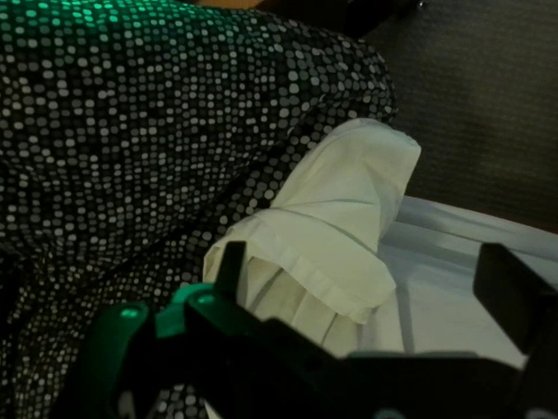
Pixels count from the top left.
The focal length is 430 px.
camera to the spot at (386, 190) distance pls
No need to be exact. 383 mm
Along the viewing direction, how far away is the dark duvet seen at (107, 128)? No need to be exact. 295 mm
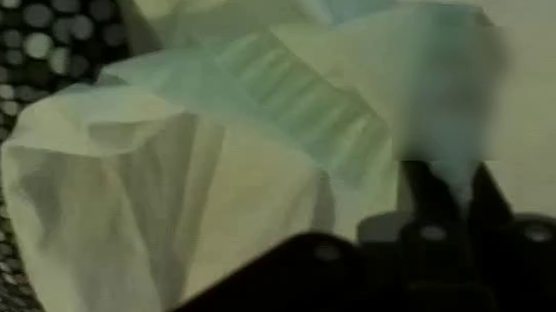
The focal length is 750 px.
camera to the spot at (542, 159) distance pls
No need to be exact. 422 mm
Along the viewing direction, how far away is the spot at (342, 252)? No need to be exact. 122 mm
